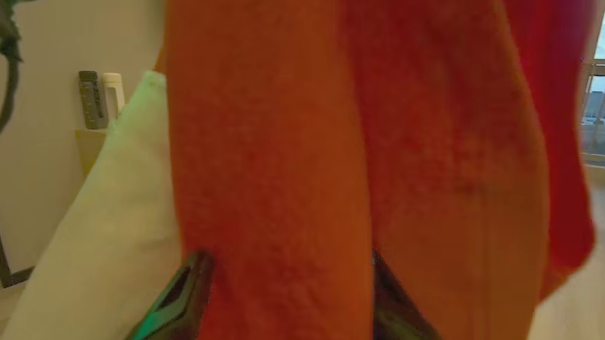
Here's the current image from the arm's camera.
Prompt: In three-dimensional space, how far apart are the surface at x=36, y=131 and the surface at x=7, y=247? Answer in metres. Leave out the unit.
Response: 0.44

Prompt: distance from camera to the surface at x=58, y=172? Answer in metres. Leave out the unit.
Response: 1.36

Prompt: does the camera sit more than 3 metres from the surface at x=51, y=133
Response: no

Prompt: Distance, the surface at x=564, y=323 to the surface at x=51, y=133? Answer in metres. Leave out the unit.
Response: 1.87

Prompt: Need depth of the surface at x=50, y=223 from the camera. Answer in metres. Leave out the unit.
Response: 1.32

Prompt: How much distance separates the camera from the surface at x=7, y=247? Answer in metres. Leave out the unit.
Response: 1.22

Prompt: please estimate depth for the surface at x=40, y=228
Answer in metres. Leave out the unit.
Response: 1.30

Prompt: In three-dimensional space, how far apart are the surface at x=58, y=172 and the surface at x=50, y=223? Answer in metres. Leave out the unit.
Response: 0.20

